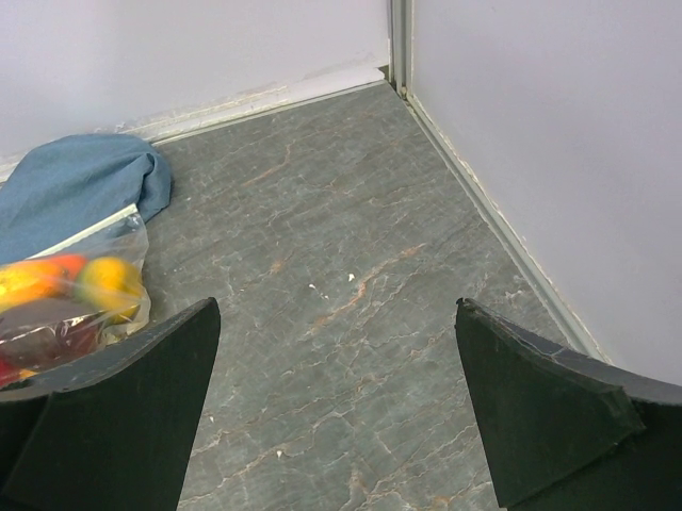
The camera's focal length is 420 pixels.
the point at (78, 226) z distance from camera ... 23.1 inches
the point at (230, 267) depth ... 20.7 inches
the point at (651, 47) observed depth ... 11.1 inches
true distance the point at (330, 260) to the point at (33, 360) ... 12.5 inches
